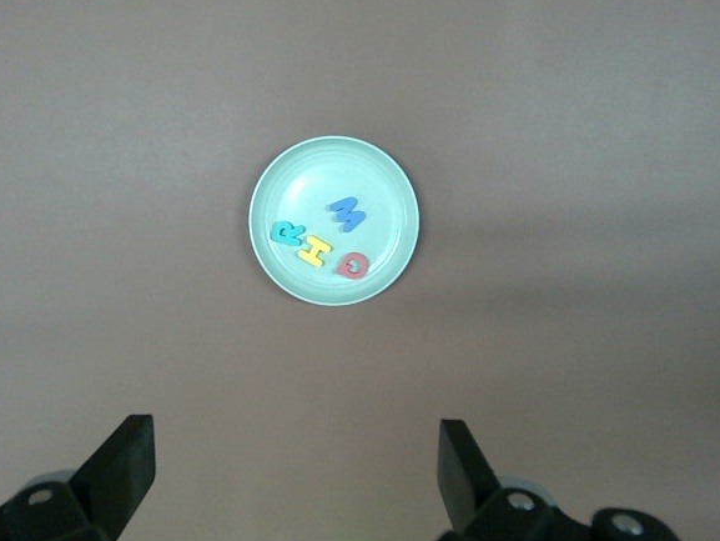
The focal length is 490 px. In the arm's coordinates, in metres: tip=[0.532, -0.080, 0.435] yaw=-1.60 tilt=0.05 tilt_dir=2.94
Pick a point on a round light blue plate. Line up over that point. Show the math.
Round light blue plate: pixel (326, 170)
Going straight down, the gripper lands at: (323, 263)
Error right in the image ~ 0.006 m
Error up in the image ~ 0.112 m
Image right, in the arm's axes = (cos(yaw), sin(yaw)) = (cos(-1.60), sin(-1.60)) = (-0.029, -1.000)
Image up, in the arm's axes = (-sin(yaw), cos(yaw)) = (1.000, -0.029)
Move = error right * image right + error up * image up = 0.006 * (-0.029, -1.000) + 0.112 * (1.000, -0.029) = (0.112, -0.009) m
Target = tip + move = (0.532, -0.080) + (0.112, -0.009) = (0.644, -0.089) m
Length of the move = sqrt(0.112**2 + (-0.009)**2) = 0.112 m
Lined up already (within 0.02 m)? 0.112 >= 0.02, so no
